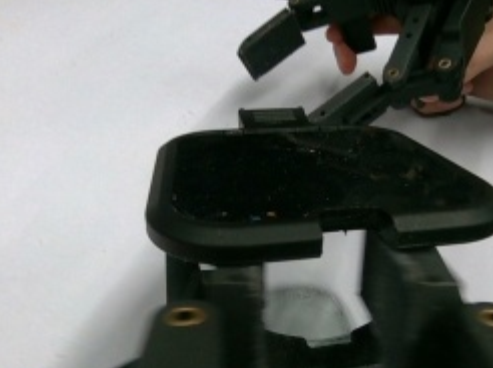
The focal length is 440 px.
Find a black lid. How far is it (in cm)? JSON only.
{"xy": [323, 181], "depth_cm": 9.5}
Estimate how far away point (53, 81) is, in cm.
31.0
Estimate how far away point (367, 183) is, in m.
0.10
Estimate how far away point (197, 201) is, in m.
0.09
